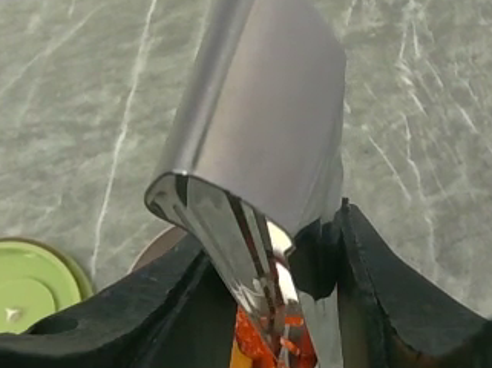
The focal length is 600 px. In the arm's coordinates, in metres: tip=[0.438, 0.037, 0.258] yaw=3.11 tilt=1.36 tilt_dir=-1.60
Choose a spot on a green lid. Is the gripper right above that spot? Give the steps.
Green lid: at (2, 284)
Where the gripper would land: (287, 217)
Offset right in the picture ≈ -0.185 m
Offset up in the picture ≈ 0.042 m (as if seen from straight overhead; perspective puts the point's pixel below the landing spot)
Picture right, in the arm's axes = (cos(yaw), sin(yaw)) = (cos(3.11), sin(3.11)) = (-1.000, 0.032)
Picture up, in the arm's axes = (-sin(yaw), cos(yaw)) = (-0.032, -1.000)
Move = offset right × picture right + offset up × picture up = -0.185 × (-1.000, 0.032) + 0.042 × (-0.032, -1.000) = (0.184, -0.048) m
Goal = tip + move = (0.438, 0.037) + (0.184, -0.048) = (0.622, -0.011) m
Distance to move = √(0.184² + (-0.048)²) = 0.190 m
Lined up (within 0.02 m)? 0.190 ≥ 0.02, so no
